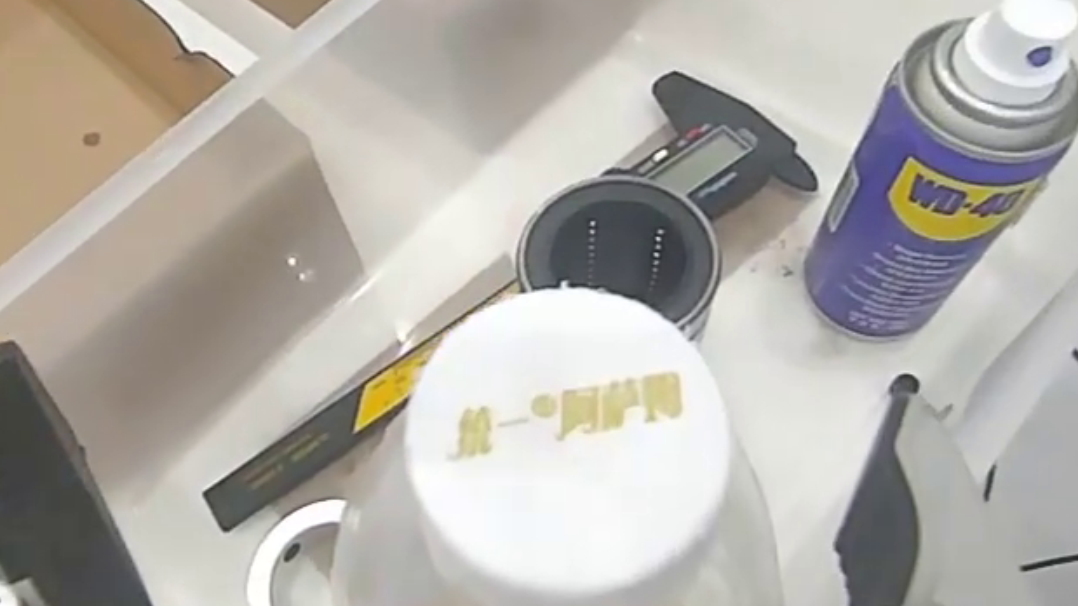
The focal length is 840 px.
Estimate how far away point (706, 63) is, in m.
0.328
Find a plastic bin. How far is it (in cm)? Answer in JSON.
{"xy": [307, 225], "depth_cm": 26.4}
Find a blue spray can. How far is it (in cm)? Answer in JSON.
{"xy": [979, 110], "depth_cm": 18.1}
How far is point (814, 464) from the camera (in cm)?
25.1
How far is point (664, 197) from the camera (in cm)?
21.5
